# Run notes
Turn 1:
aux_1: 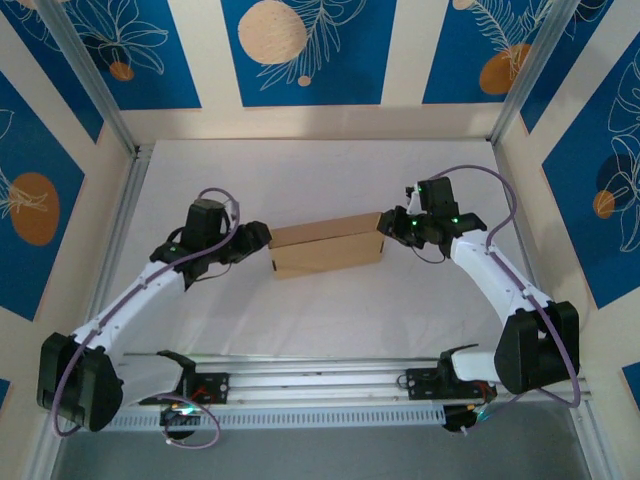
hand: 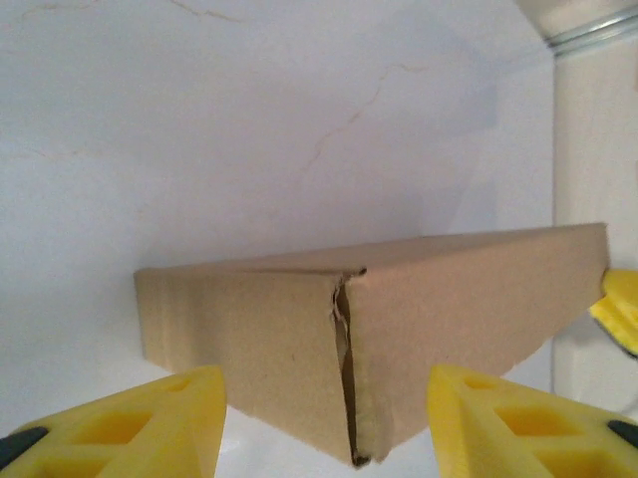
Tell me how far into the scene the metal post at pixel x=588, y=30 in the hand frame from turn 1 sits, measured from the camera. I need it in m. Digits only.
0.689

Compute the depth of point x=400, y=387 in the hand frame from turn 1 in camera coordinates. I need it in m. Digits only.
0.118

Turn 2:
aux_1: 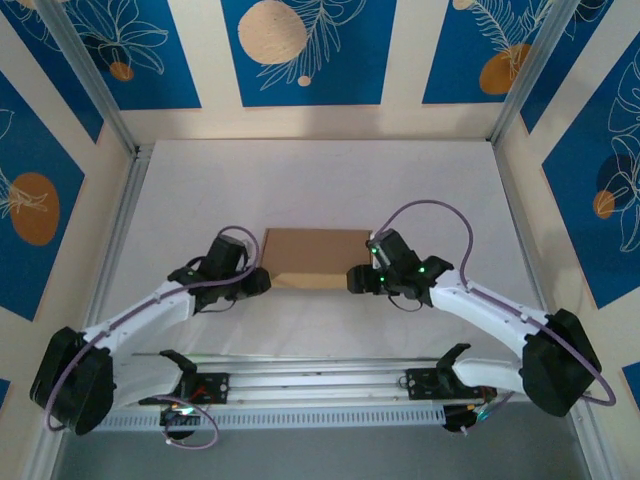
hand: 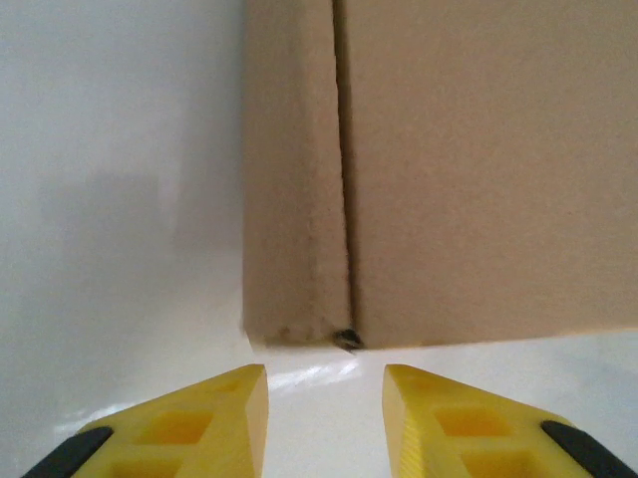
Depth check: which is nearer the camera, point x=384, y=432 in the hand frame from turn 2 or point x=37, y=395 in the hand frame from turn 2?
point x=37, y=395 in the hand frame from turn 2

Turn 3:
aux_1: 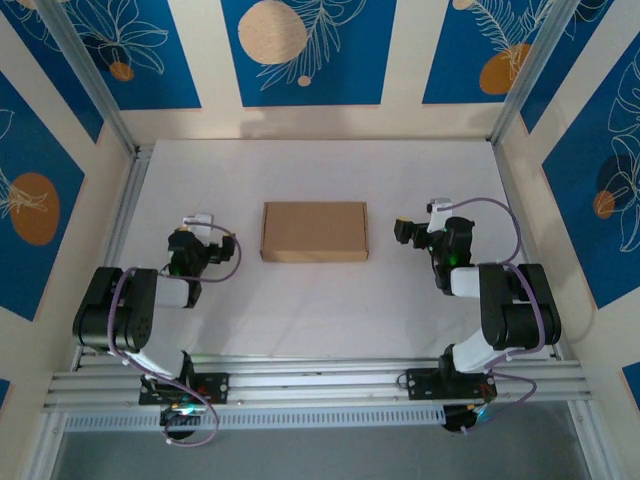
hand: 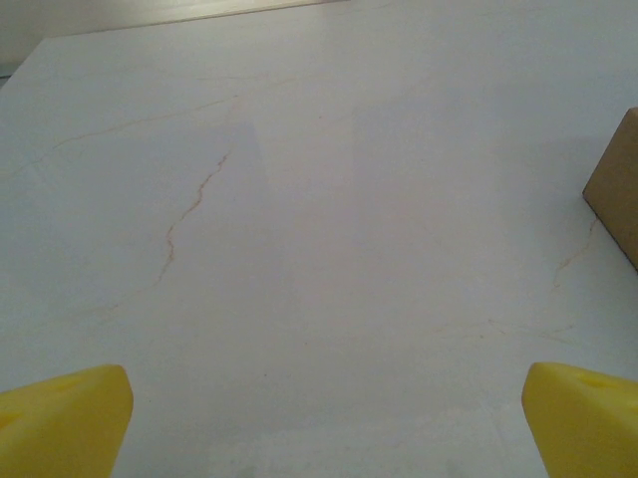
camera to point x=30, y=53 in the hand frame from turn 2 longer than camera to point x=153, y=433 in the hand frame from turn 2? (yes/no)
Yes

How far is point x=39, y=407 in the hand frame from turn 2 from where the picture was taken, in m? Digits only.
0.121

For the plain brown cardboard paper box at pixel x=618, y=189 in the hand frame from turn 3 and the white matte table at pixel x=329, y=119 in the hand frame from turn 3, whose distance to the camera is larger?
white matte table

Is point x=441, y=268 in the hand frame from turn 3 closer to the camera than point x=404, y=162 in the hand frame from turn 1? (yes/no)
Yes

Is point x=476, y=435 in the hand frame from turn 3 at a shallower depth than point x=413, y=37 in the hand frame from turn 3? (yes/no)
Yes

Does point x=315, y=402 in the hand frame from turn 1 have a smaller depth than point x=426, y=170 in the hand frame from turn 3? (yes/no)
Yes

